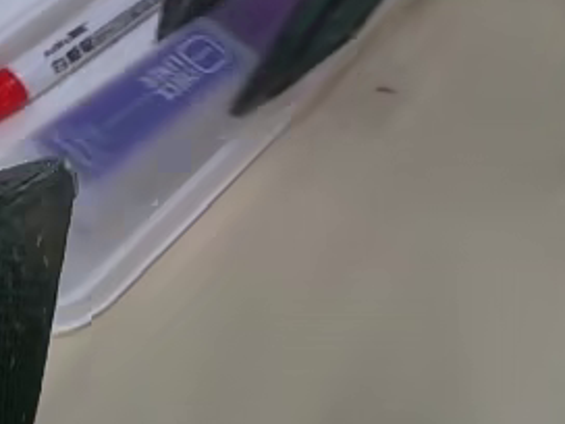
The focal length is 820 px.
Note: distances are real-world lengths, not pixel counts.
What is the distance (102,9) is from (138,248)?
9.4 centimetres

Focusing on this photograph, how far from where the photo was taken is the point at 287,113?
267mm

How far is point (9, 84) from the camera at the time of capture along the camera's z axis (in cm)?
26.0

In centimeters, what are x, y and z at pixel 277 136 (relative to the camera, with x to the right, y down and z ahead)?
(-0.2, -2.5, 26.2)

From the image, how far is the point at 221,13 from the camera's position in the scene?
0.282 metres

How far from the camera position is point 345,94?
271 mm

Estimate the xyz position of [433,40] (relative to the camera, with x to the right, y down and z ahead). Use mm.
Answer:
(53, -61, 284)

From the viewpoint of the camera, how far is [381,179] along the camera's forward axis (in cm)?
25.7

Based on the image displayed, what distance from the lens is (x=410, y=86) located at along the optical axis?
27.4 centimetres

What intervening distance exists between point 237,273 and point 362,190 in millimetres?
47

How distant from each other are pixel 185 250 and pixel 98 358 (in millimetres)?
39

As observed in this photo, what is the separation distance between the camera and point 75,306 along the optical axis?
234 mm

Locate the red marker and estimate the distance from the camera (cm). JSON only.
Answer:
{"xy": [11, 92], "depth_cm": 25.9}

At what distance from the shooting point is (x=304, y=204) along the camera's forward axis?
25.2 cm

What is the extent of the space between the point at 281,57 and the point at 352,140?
0.144 feet
